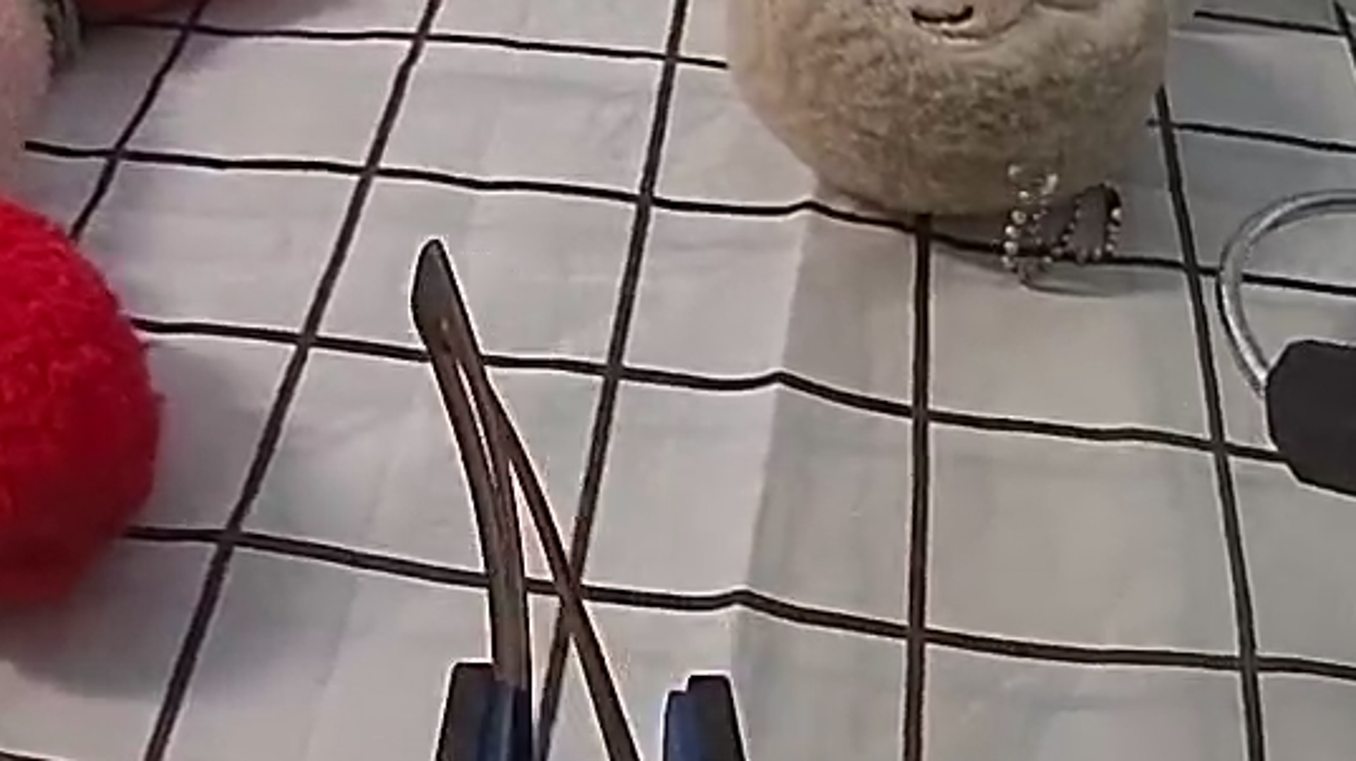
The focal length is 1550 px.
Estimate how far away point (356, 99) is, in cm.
27.8
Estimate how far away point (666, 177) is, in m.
0.26
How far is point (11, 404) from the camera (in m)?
0.19
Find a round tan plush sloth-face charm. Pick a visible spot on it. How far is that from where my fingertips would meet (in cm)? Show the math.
Where the fingertips would meet: at (594, 733), depth ≈ 13.1 cm
Round tan plush sloth-face charm: at (946, 46), depth ≈ 23.1 cm
Forward = object depth - fingertip depth = 23.1 - 13.1 = 10.0 cm
Right of the fingertips ≈ 5.4 cm
Down from the fingertips ≈ -7.9 cm
Total distance = √(forward² + right² + down²) = √(10.0² + 5.4² + (-7.9)²) = 13.8 cm
